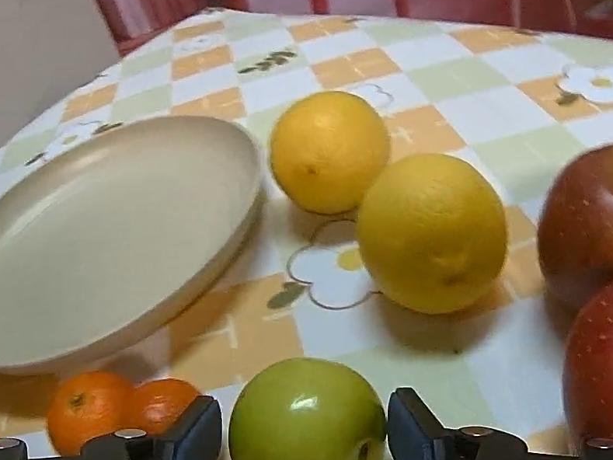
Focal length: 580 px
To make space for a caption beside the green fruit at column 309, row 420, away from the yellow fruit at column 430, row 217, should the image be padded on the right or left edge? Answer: Left
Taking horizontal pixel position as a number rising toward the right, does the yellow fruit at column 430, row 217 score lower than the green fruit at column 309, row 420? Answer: No
